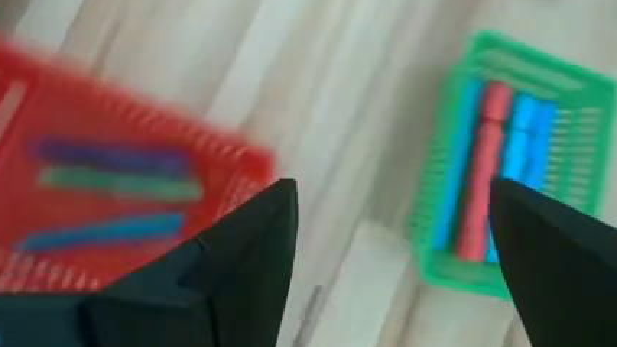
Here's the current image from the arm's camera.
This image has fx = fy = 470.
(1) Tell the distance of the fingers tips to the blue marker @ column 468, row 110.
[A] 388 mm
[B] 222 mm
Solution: B
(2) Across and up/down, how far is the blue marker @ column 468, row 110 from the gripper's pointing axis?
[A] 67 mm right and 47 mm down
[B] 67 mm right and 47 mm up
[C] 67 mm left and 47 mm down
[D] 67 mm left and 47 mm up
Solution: A
